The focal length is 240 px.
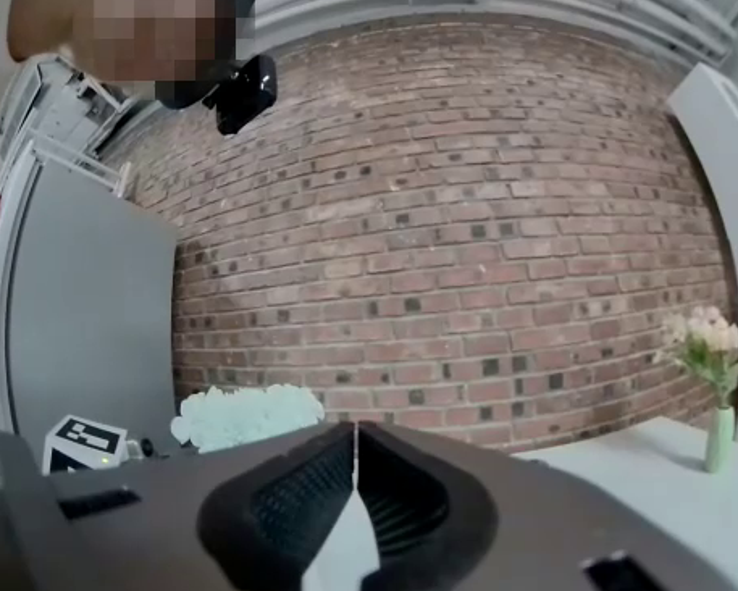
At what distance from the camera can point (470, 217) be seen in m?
0.62

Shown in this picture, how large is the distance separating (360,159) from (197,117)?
0.97 meters

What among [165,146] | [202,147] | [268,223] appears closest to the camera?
[268,223]

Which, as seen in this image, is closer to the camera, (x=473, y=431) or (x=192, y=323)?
(x=473, y=431)

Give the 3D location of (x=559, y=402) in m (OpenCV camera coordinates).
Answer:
(0.492, 0.277, 0.513)

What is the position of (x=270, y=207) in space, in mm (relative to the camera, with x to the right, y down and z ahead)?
(-317, -285, 727)

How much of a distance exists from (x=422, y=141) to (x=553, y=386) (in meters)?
0.78

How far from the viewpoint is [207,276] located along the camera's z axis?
74.1 cm

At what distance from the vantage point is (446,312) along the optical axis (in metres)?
0.60

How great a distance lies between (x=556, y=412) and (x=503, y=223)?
51.7cm

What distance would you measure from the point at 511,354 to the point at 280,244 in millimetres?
708

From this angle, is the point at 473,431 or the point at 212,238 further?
the point at 212,238

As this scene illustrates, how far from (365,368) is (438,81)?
99.3cm

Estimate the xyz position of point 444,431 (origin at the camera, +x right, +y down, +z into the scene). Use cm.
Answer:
(19.2, 34.3, 55.8)

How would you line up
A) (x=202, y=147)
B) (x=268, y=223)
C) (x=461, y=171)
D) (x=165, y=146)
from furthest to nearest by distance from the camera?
1. (x=165, y=146)
2. (x=202, y=147)
3. (x=268, y=223)
4. (x=461, y=171)

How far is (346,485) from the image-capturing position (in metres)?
0.10

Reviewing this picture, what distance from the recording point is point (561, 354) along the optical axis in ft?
1.74

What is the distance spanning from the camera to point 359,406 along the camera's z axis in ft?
1.99

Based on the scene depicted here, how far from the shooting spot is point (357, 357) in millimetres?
623

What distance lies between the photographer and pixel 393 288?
63.0 cm

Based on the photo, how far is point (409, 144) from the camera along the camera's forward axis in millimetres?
675

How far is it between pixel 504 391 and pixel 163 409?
0.99m

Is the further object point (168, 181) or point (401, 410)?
point (168, 181)
